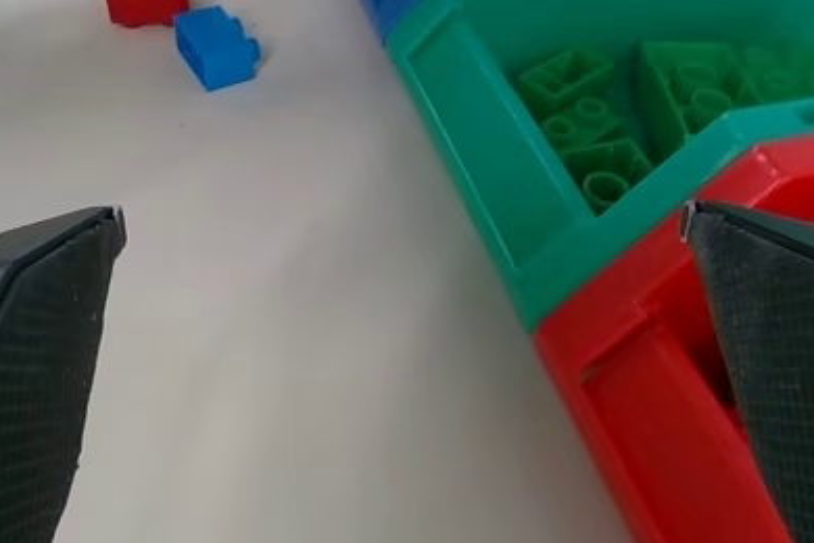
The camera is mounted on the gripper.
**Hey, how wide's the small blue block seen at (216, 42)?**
Approximately 1.0 inches.

